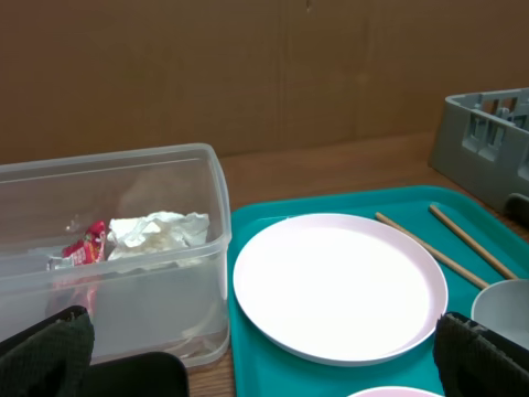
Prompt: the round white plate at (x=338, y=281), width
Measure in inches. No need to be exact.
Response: 7 in.

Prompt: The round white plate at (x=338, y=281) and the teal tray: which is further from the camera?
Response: The round white plate.

